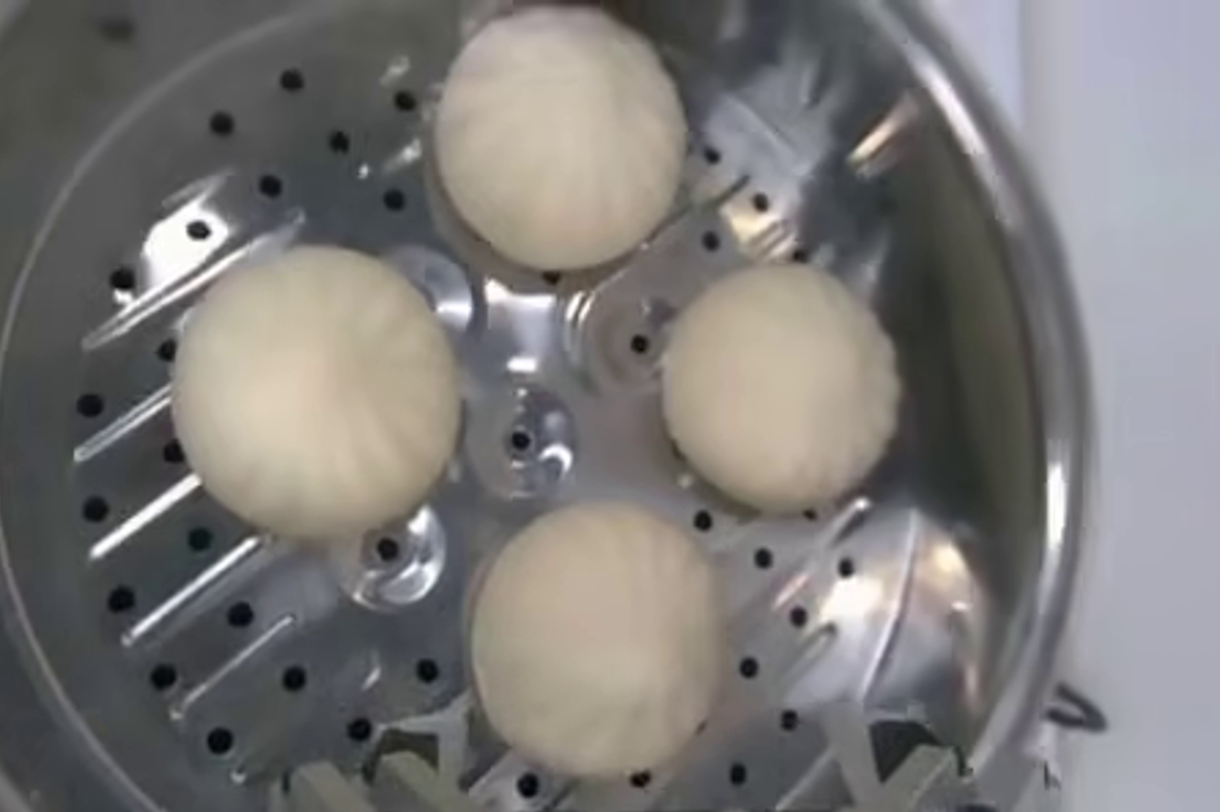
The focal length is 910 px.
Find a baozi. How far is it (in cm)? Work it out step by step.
Pixel: (313, 390)
Edges: (316, 245), (316, 539)
Apparent size = 539 - 245 = 294 px
Real size ≈ 7.6 cm
Depth = focal length · real size / apparent size = 910 · 7.6 / 294 = 23.5 cm
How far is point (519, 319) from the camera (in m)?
0.282
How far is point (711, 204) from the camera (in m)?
0.298
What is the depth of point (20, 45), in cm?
19.7
